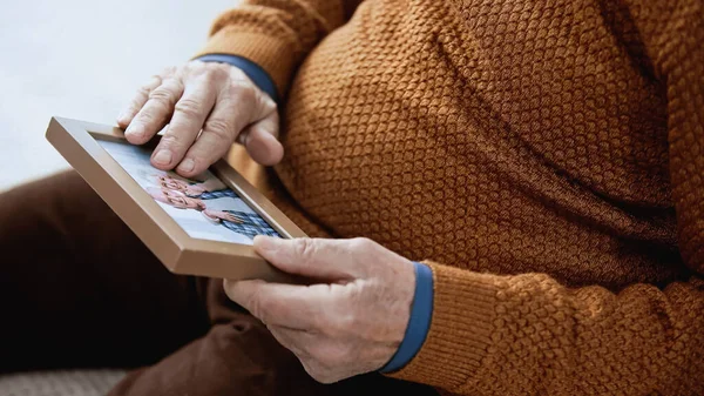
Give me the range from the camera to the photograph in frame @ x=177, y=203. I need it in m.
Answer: Roughly 0.718 metres from the viewpoint.
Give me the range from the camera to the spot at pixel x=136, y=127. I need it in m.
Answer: Roughly 0.795 metres from the viewpoint.
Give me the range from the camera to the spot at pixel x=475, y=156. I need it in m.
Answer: Roughly 0.790 metres from the viewpoint.
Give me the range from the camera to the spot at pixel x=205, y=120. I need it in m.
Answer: Roughly 0.842 metres from the viewpoint.
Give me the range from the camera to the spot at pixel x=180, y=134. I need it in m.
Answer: Roughly 0.798 metres from the viewpoint.
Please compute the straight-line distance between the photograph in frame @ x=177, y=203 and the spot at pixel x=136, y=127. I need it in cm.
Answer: About 10.2 centimetres.
